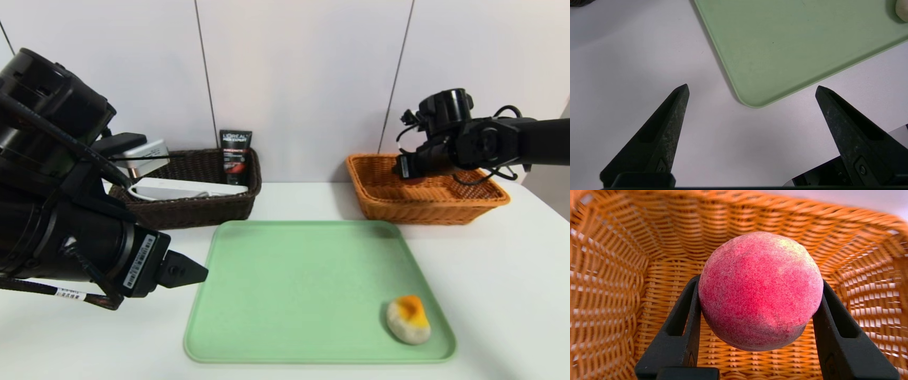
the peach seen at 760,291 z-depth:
85 mm
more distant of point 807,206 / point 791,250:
point 807,206
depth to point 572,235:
124 mm
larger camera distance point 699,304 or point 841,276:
point 841,276
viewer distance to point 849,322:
87 mm
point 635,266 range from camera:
182 mm
